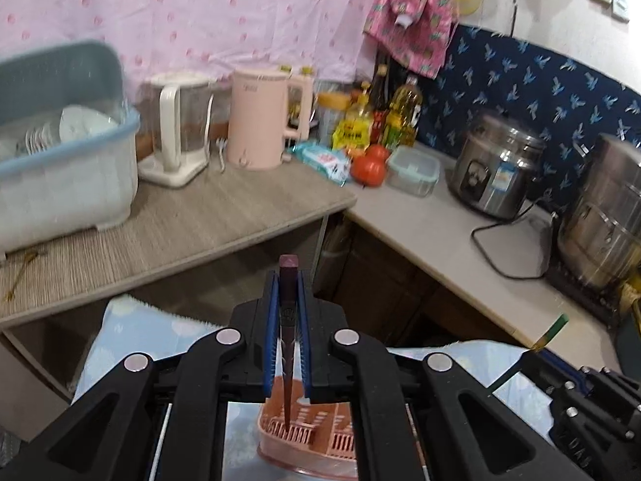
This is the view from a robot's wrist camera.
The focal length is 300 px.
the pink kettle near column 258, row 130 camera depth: 27 in
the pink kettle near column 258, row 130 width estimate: 7 in
